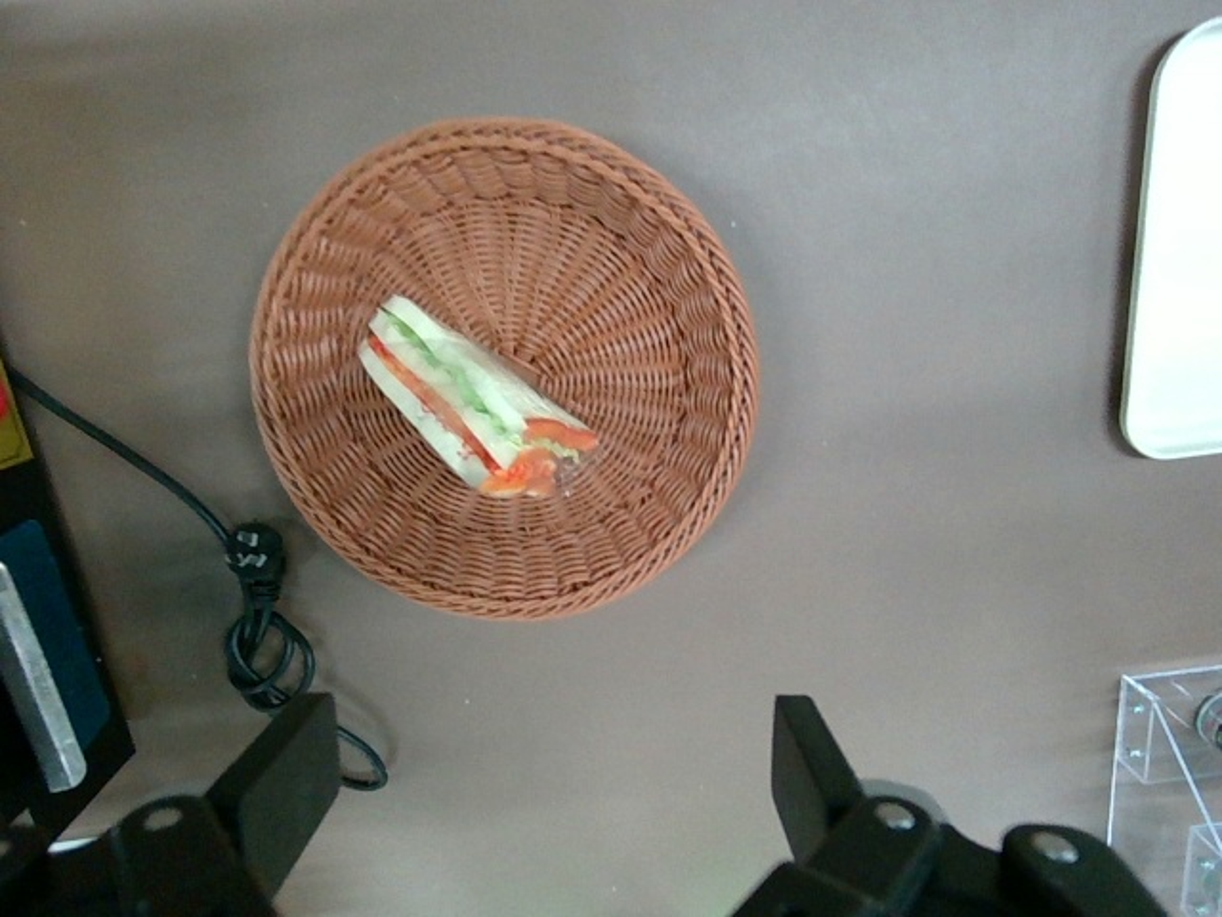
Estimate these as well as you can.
Operator: Would you say the basket at (669,251) is wider than 500 millimetres? (yes/no)
Robot: no
